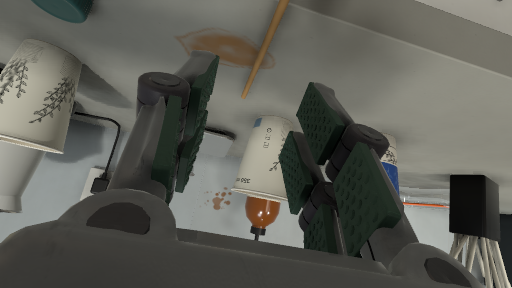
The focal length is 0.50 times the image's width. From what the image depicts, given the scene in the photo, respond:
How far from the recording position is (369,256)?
0.062 metres

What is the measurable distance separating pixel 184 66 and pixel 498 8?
0.323 meters

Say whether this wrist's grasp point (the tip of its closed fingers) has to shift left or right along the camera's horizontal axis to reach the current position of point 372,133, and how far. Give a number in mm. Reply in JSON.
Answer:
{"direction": "right", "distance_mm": 44}

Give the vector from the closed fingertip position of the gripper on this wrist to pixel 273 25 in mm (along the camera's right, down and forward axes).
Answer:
(14, -76, 55)

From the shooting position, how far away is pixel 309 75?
250 mm

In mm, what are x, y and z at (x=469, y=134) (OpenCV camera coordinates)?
(252, -11, 307)

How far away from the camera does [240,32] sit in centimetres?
20.8

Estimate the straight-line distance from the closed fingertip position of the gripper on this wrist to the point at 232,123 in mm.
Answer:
319

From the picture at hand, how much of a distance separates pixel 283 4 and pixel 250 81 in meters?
0.113

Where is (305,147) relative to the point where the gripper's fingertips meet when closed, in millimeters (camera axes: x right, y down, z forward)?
(27, 10, 7)

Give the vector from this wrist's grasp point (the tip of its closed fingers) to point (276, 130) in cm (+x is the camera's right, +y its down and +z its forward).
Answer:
(3.0, -1.1, 23.3)

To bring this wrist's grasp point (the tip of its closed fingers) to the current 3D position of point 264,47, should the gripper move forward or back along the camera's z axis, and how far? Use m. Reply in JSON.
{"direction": "forward", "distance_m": 0.082}

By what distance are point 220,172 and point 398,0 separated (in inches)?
23.55

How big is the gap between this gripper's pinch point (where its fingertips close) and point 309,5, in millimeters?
102

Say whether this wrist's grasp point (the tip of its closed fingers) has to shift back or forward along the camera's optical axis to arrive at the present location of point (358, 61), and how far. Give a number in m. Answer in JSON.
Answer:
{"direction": "forward", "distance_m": 0.086}

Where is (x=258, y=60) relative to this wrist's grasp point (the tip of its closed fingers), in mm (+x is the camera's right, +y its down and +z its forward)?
(4, -66, 102)

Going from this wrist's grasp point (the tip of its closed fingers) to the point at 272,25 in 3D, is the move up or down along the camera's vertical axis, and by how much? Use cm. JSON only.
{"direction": "up", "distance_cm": 7.6}

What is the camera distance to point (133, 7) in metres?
0.204

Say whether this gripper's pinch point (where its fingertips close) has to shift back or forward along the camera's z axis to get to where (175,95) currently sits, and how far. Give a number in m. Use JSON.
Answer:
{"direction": "back", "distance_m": 0.050}

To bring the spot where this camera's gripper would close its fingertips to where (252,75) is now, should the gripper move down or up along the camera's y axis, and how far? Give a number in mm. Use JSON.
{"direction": "up", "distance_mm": 60}
